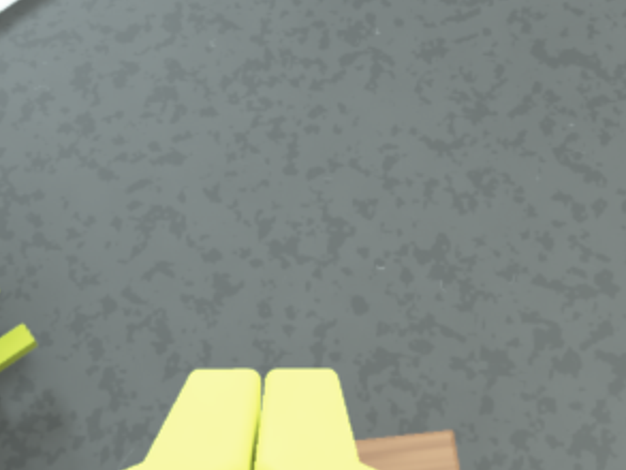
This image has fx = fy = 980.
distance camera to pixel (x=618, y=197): 11.7 inches.
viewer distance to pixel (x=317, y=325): 11.1 inches.
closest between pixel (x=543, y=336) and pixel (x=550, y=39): Pixel (x=543, y=336).
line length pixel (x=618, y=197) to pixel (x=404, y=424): 3.8 inches.
